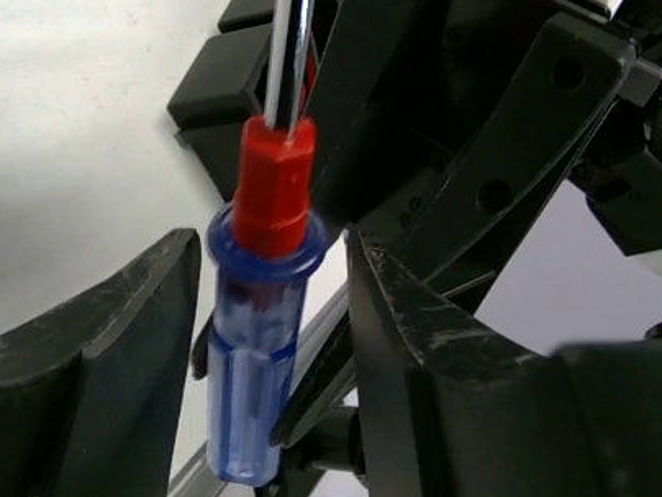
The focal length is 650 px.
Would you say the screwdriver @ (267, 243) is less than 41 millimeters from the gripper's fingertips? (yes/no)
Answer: yes
